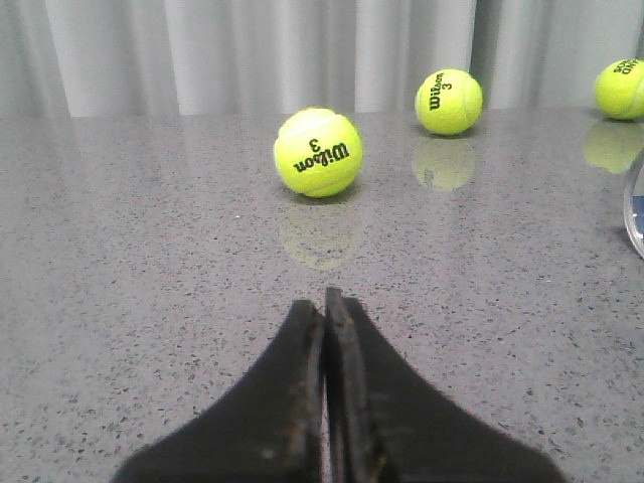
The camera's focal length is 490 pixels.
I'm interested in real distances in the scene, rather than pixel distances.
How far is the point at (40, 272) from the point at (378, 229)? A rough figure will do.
21 cm.
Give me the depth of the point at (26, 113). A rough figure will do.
63 cm.
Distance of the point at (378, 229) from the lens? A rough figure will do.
33 cm.
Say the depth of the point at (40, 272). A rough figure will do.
29 cm.
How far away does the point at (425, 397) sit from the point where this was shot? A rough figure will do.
7 cm.
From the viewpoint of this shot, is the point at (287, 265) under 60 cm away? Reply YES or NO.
YES.
